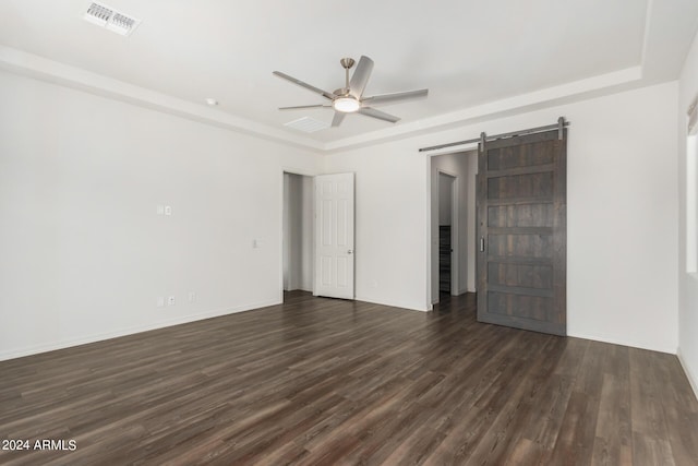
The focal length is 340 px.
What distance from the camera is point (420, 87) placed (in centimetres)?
395

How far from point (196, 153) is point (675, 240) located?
5.83m

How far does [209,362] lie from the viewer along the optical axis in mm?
3287

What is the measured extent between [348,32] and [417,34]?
0.59 meters

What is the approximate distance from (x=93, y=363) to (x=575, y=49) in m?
5.46

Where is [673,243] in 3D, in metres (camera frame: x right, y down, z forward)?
(3.34, 0.11, 3.46)

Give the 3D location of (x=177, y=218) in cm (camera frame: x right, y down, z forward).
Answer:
(-236, -19, 461)

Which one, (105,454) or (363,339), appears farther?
(363,339)

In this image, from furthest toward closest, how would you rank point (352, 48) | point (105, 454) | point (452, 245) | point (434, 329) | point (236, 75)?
1. point (452, 245)
2. point (434, 329)
3. point (236, 75)
4. point (352, 48)
5. point (105, 454)

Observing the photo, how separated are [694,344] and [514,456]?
2.06m

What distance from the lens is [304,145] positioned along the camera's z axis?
242 inches

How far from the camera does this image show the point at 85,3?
2.56 m

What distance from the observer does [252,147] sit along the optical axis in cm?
553

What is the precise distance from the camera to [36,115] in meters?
3.52

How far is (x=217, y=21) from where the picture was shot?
275 centimetres

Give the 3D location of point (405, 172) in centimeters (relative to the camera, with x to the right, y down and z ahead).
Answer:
(95, -101, 566)

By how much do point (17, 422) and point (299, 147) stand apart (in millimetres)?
5086

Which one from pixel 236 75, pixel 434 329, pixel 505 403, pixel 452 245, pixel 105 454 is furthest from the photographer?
pixel 452 245

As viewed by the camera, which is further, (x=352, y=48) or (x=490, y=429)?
(x=352, y=48)

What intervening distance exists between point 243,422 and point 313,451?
581 millimetres

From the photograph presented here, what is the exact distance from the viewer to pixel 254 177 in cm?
555

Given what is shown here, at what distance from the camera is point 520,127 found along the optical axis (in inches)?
175

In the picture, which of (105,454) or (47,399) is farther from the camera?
(47,399)
